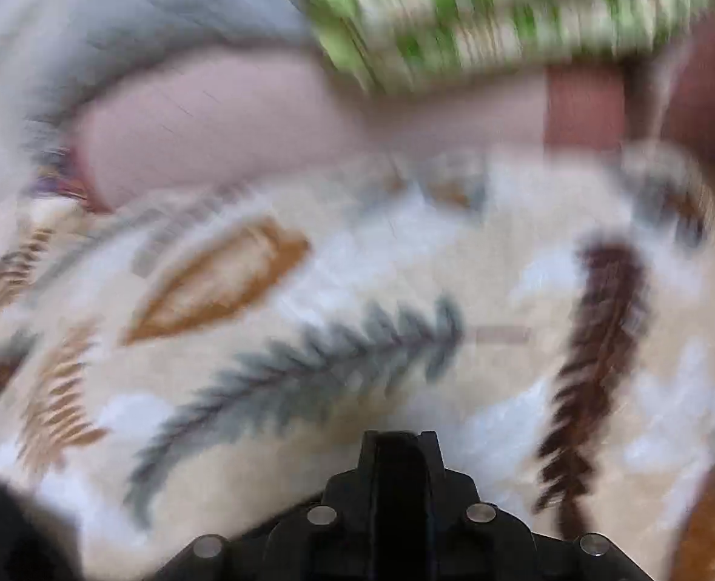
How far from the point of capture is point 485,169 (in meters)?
0.32

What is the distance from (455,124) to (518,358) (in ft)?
0.82

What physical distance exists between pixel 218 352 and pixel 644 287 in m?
0.28

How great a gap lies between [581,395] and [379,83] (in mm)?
289

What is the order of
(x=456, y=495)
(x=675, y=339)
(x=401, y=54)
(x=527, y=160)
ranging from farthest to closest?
1. (x=527, y=160)
2. (x=401, y=54)
3. (x=675, y=339)
4. (x=456, y=495)

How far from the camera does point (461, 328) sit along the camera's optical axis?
19.9cm

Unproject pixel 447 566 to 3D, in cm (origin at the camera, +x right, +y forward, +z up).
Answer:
(1.7, 5.7, -5.4)

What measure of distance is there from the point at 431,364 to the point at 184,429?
0.15 m

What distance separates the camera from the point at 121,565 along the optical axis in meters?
0.14

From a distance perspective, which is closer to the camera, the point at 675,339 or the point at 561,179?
the point at 675,339

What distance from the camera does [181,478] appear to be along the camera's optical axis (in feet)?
0.56

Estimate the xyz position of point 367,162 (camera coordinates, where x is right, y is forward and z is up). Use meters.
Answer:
(0.008, 0.368, 0.132)

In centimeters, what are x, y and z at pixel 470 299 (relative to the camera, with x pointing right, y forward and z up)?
(6.6, 21.2, -0.4)

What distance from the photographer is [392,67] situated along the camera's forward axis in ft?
0.90

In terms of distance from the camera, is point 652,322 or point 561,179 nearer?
point 652,322

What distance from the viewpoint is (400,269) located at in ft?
0.79

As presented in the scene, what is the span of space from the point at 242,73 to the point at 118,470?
388mm

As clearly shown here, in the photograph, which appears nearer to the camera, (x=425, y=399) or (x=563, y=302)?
(x=425, y=399)

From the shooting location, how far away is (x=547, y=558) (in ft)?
0.18

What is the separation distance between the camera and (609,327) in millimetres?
179

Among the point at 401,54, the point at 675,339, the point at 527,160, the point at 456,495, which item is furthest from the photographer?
the point at 527,160

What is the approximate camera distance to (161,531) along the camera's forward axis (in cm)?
15.1

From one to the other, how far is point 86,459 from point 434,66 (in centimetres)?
39.3
